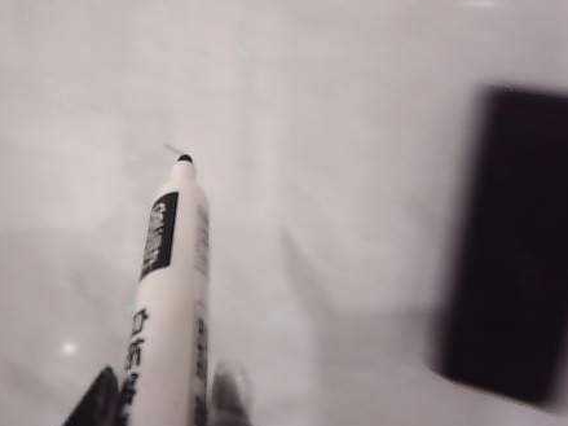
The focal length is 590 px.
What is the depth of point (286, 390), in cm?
31.5
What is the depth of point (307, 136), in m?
0.281
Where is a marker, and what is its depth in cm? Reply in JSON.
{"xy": [166, 282], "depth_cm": 11.6}
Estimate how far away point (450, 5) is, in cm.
24.5
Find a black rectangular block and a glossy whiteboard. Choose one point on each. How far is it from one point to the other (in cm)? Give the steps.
Black rectangular block: pixel (528, 257), depth ~ 23.1 cm
Glossy whiteboard: pixel (49, 49), depth ~ 32.7 cm
Offset in the image plane ~ 23.6 cm
Depth offset = 32.7 - 23.1 = 9.6 cm
Distance = sqrt(offset in the image plane**2 + depth offset**2) = sqrt(23.6**2 + 9.6**2) = 25.5 cm
